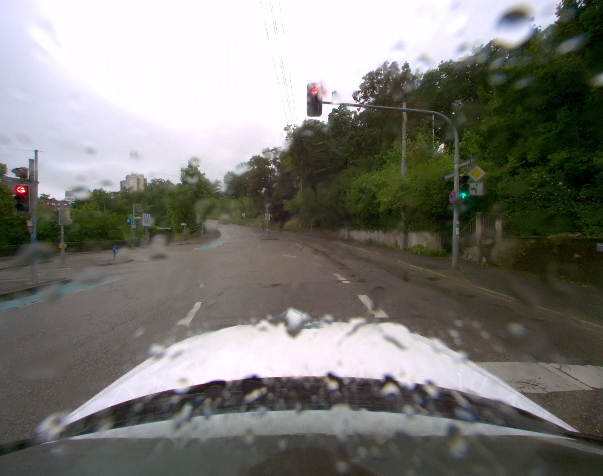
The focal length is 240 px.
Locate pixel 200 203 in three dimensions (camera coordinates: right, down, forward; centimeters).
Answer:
(-1598, -533, 3744)

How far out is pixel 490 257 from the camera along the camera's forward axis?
8952 mm

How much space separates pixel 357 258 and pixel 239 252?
775 centimetres

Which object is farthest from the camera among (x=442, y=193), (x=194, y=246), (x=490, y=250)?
(x=194, y=246)

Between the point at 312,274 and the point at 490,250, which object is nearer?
the point at 312,274

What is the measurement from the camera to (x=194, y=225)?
38.0 metres

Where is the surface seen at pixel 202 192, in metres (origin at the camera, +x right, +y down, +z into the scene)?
(-15.30, -6.91, 36.64)

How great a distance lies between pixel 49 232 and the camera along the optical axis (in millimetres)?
21673

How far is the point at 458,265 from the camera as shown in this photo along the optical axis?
9.17 metres

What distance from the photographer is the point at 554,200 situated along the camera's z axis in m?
6.88

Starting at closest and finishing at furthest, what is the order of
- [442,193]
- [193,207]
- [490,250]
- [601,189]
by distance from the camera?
1. [601,189]
2. [490,250]
3. [442,193]
4. [193,207]

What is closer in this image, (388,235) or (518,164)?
(518,164)

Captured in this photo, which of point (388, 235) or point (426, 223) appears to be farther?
point (388, 235)

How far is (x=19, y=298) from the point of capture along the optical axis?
6.23m

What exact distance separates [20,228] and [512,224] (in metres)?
35.0

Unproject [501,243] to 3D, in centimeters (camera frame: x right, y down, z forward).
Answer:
(705, 19, 853)

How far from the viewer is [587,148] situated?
6.85 m

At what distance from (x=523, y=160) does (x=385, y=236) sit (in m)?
11.3

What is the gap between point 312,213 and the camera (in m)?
35.4

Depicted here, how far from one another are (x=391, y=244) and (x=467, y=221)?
5.99m

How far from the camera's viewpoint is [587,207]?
619 centimetres

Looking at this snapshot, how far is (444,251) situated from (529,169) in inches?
201

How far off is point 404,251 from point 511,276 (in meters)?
6.96
